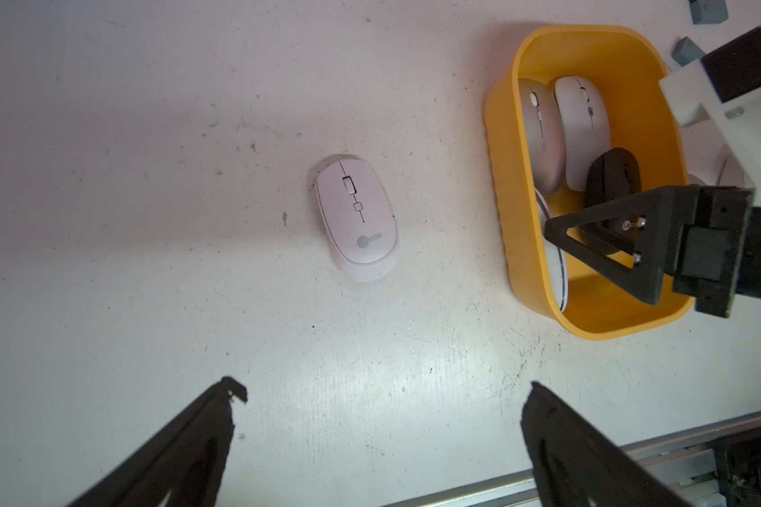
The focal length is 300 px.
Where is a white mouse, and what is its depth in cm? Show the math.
Position in the image: (359, 219)
Edges: (342, 159), (375, 279)
Span in the image = √((375 − 342)² + (279 − 159)²) = 124 px
Real span ≈ 9.9 cm
Depth = focal length × real span ÷ span in the image = 300 × 9.9 ÷ 124 = 24.0 cm
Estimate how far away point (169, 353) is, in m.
0.235
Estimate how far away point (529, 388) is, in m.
0.294
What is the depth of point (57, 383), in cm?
22.0
